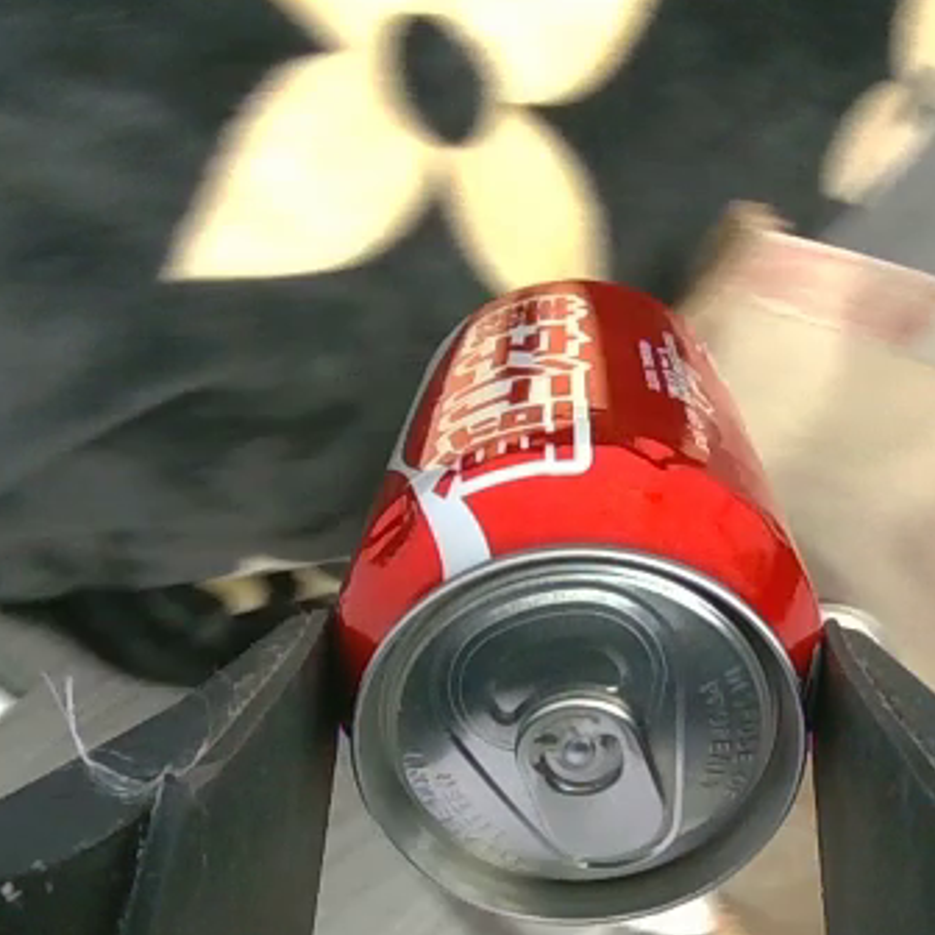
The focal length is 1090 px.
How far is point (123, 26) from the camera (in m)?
0.23
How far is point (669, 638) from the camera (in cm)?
11.9
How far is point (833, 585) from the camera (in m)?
0.50
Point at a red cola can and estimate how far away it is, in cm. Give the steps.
Pixel: (580, 613)
Edge pixels: (337, 629), (804, 576)
Span in pixels = √((804 - 337)² + (629 - 576)²) = 470 px
Physical span ≈ 5.5 cm
Distance from the camera = focal length × physical span / span in pixels = 1090 × 5.5 / 470 = 12.8 cm
